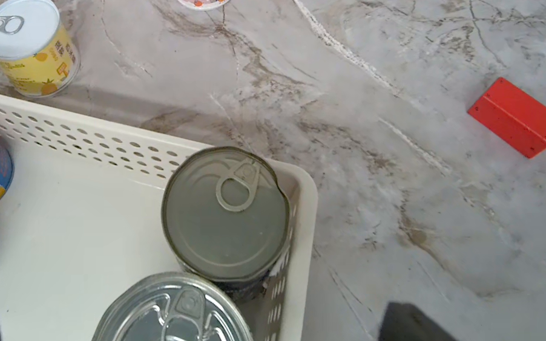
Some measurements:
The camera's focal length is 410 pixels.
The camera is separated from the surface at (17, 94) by 0.37 metres.
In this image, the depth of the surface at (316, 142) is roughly 0.39 metres.
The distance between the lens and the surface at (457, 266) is 0.36 metres.
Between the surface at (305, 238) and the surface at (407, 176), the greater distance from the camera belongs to the surface at (407, 176).
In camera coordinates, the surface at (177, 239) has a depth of 0.23 metres.
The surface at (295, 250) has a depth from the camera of 0.27 metres.
